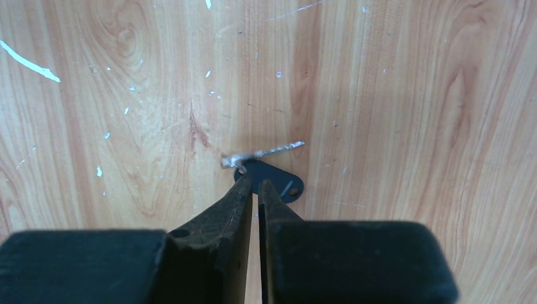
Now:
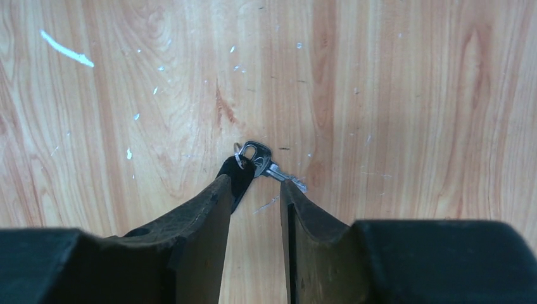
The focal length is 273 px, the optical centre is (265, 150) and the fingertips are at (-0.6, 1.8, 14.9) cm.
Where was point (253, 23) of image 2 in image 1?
[231, 47]
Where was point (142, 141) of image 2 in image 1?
[112, 160]
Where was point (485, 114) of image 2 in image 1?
[462, 154]
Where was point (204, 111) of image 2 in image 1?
[177, 134]
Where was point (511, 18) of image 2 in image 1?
[498, 61]
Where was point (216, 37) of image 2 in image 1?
[192, 59]
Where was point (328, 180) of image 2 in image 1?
[302, 207]
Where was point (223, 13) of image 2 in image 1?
[199, 36]
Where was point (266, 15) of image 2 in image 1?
[245, 41]
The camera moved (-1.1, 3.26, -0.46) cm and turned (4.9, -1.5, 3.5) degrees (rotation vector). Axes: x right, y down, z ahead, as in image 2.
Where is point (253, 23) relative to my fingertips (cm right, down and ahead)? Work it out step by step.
In image 1: (231, 47)
Lens distortion: small
With the camera's turn undone = (231, 47) rotated by (-4.9, 1.5, -3.5) degrees = (234, 75)
Disparity in y = 75 - 23 = 52 px
Pixels from centre = 75 - 150 = -75 px
Depth = (focal length × move down - pixels from centre × move ahead) / disparity = (273 × 3.26 - (-75) × (-0.46)) / 52 = (889.98 - 34.5) / 52 = 855.48 / 52 = 16.5 cm
Right of the camera = (x - centre x) × depth / focal length = (253 - 265) × 16.5 / 273 = -0.7 cm
Down from the camera = (y - centre y) × depth / focal length = (23 - 150) × 16.5 / 273 = -7.7 cm
Offset = (right, down, depth) - fingertips = (-0.7, -7.7, 16.5) - (-0.6, 1.8, 14.9) = (-0.1, -9.5, 1.6) cm
Would closing now pinch that exact spot? no
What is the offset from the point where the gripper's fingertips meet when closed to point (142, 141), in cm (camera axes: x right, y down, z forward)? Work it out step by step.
In image 1: (112, 160)
Lens distortion: small
With the camera's turn undone = (112, 160) rotated by (-4.9, 1.5, -3.5) degrees = (122, 192)
Disparity in y = 192 - 141 = 51 px
Pixels from centre = 192 - 150 = 42 px
Depth = (focal length × move down - pixels from centre × move ahead) / disparity = (273 × 3.26 - 42 × (-0.46)) / 51 = (889.98 - (-19.32)) / 51 = 909.3 / 51 = 17.8 cm
Right of the camera = (x - centre x) × depth / focal length = (142 - 265) × 17.8 / 273 = -8.0 cm
Down from the camera = (y - centre y) × depth / focal length = (141 - 150) × 17.8 / 273 = -0.6 cm
Offset = (right, down, depth) - fingertips = (-8.0, -0.6, 17.8) - (-0.6, 1.8, 14.9) = (-7.4, -2.4, 2.9) cm
Would closing now pinch that exact spot? no
